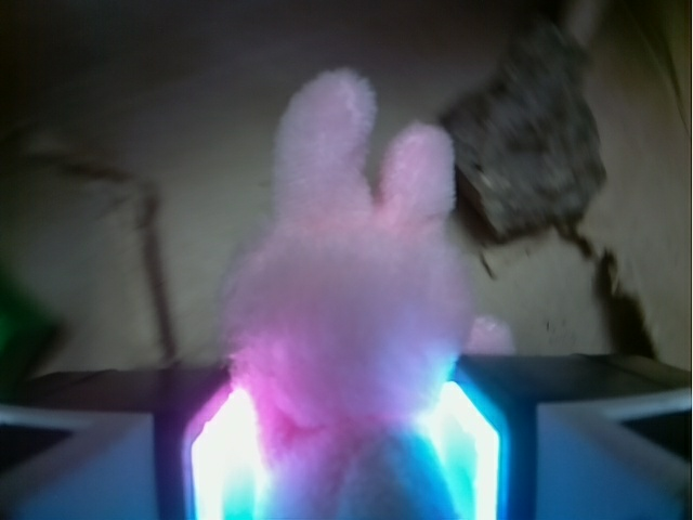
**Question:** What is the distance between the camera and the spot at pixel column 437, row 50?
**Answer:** about 8.8 centimetres

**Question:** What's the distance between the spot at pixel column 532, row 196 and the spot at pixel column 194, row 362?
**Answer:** about 8.0 centimetres

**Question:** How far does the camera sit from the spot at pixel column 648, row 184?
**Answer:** about 9.2 centimetres

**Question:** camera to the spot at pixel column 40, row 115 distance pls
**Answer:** about 7.7 centimetres

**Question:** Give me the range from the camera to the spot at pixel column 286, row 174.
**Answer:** about 8.3 centimetres

